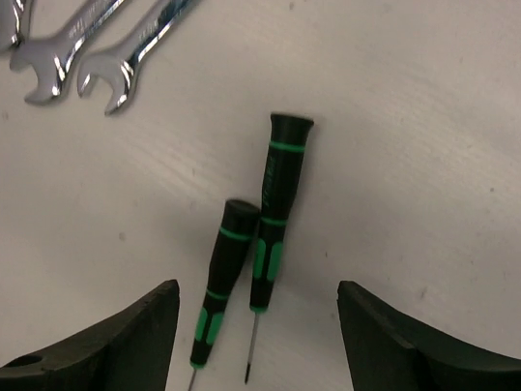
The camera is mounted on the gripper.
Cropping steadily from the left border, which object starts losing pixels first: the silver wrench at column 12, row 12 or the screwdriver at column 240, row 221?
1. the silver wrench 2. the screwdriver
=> 1.
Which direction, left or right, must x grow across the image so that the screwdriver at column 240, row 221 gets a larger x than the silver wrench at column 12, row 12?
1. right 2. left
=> 1.
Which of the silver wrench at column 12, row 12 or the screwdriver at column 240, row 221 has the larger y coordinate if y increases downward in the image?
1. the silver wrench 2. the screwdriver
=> 2.
